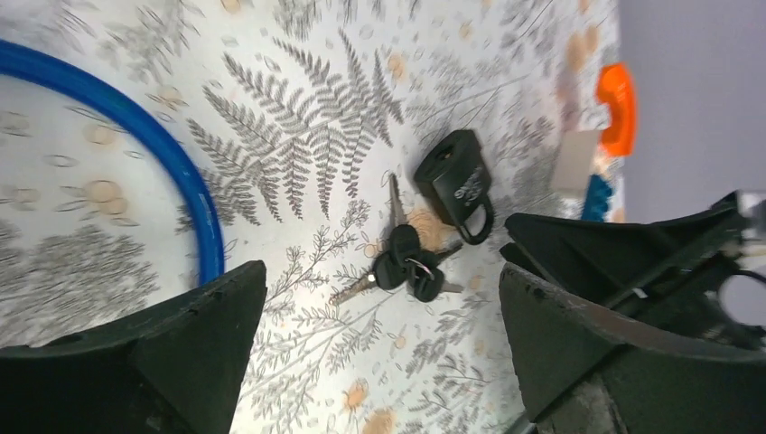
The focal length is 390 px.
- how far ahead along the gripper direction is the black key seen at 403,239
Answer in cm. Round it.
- The black key seen at 403,239 is 8 centimeters ahead.
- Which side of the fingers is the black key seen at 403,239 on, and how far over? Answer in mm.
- 15 millimeters to the right or so.
